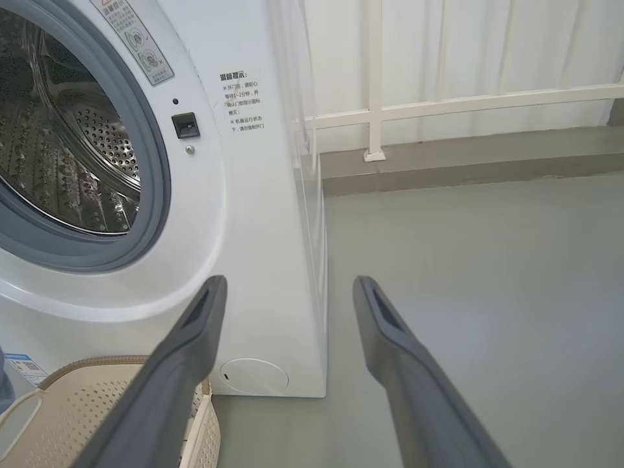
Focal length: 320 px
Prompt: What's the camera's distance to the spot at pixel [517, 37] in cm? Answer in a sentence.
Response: Seen from the camera, the spot at pixel [517, 37] lies at a depth of 93.2 cm.

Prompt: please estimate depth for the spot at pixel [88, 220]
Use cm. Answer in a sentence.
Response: The image puts the spot at pixel [88, 220] at a depth of 50.1 cm.

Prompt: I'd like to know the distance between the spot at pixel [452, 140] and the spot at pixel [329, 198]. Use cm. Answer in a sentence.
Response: Measured point to point, the spot at pixel [452, 140] and the spot at pixel [329, 198] are 50.2 cm apart.

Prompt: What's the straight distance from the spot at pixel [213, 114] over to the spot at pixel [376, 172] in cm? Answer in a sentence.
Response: From the spot at pixel [213, 114] to the spot at pixel [376, 172] it is 83.4 cm.

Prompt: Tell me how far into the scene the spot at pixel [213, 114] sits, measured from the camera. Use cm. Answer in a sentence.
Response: Looking through the camera, the spot at pixel [213, 114] is about 26.2 cm away.

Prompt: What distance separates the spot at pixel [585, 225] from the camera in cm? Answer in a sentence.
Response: Looking through the camera, the spot at pixel [585, 225] is about 82.1 cm away.

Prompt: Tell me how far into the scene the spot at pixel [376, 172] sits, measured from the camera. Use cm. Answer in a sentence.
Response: The camera is separated from the spot at pixel [376, 172] by 103.8 cm.

